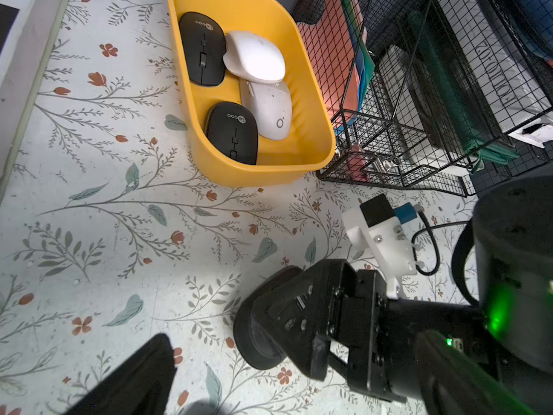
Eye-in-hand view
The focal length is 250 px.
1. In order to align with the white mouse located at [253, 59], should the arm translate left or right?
left
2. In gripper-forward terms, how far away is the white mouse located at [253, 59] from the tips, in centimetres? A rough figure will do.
25 centimetres
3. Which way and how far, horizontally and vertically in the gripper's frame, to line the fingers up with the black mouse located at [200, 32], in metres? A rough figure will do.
0.11 metres to the left, 0.12 metres up
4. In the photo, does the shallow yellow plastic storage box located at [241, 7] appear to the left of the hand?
yes
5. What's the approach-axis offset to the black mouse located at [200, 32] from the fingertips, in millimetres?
283 millimetres
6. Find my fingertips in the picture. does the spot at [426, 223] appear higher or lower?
higher
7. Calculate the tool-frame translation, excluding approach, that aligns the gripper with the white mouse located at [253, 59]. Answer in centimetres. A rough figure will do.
4 centimetres to the left, 9 centimetres up
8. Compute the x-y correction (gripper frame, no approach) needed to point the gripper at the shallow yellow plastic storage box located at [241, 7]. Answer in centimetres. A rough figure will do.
7 centimetres to the left, 15 centimetres up
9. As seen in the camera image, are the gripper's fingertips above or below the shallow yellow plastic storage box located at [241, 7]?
below
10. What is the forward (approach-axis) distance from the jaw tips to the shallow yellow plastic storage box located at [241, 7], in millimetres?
342 millimetres
